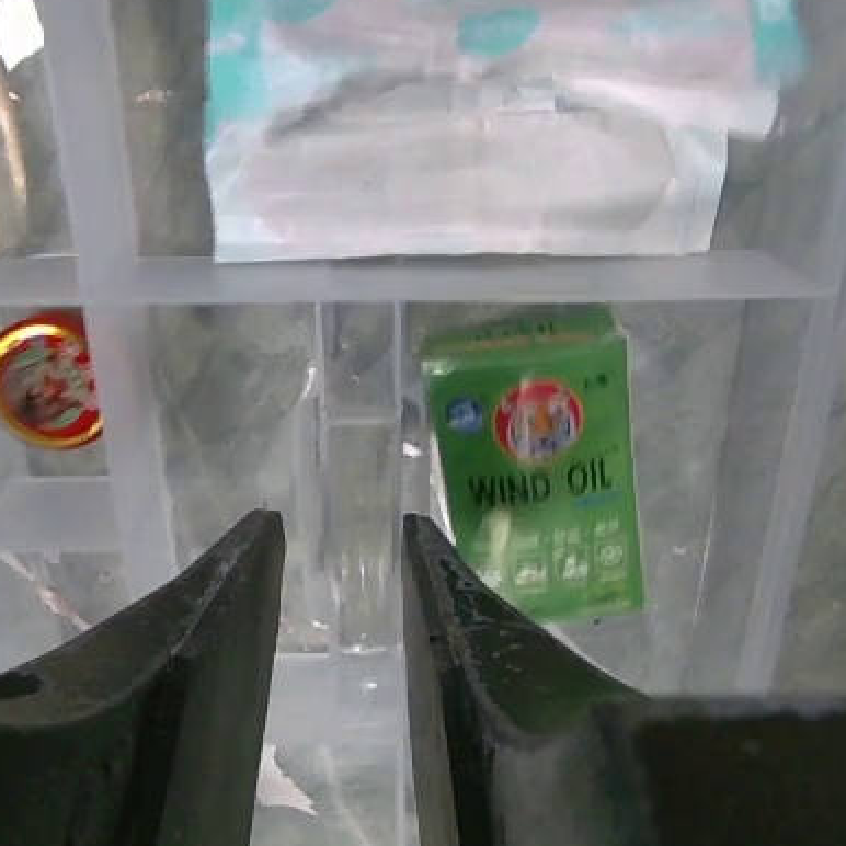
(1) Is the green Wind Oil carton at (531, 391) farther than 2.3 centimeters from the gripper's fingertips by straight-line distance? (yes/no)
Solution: Yes
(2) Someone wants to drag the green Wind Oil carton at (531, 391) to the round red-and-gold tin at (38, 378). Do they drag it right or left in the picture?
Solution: left
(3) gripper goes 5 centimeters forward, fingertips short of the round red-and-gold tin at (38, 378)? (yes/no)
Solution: No
